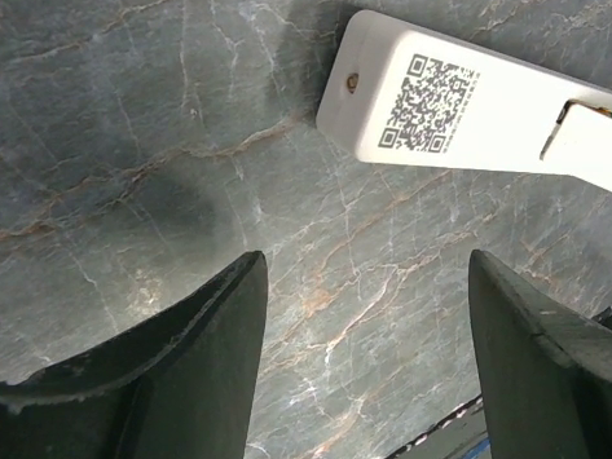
Input: Along the gripper's pointing direction, would the barcode label at pixel <439, 83> lie beyond a 3 in advance? (Y/N)
Output: N
Input: Could you tell me how far to the left or right the barcode label at pixel <439, 83> is from the fingers? Use a full sentence.
Output: The horizontal offset in the image from the tool tip to the barcode label at pixel <439, 83> is 0.8 in right.
